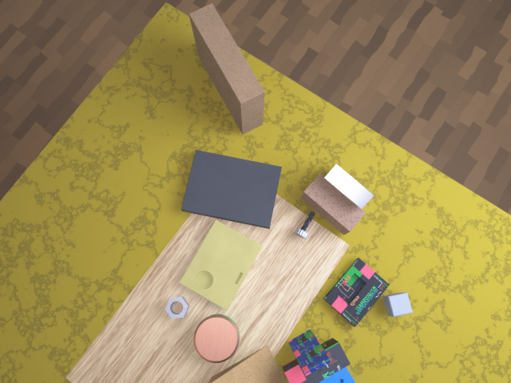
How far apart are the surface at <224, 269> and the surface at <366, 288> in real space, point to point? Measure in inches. 11.0 inches
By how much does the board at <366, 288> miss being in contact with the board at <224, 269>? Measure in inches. 6.0 inches
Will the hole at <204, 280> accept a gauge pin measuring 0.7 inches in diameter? Yes
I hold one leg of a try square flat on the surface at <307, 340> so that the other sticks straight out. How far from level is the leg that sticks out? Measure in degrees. 24 deg
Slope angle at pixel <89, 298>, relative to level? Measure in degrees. 0 deg
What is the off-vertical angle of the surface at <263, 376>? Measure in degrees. 60 deg
